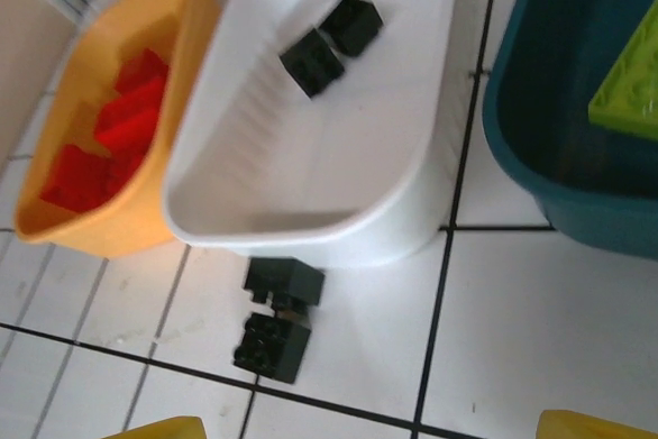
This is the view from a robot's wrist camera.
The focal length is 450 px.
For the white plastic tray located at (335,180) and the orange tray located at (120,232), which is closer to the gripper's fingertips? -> The white plastic tray.
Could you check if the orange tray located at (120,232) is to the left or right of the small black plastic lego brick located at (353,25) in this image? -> Left.
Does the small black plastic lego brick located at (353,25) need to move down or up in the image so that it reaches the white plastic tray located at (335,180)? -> Down.
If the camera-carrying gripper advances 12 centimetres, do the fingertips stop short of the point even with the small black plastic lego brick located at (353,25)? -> Yes.
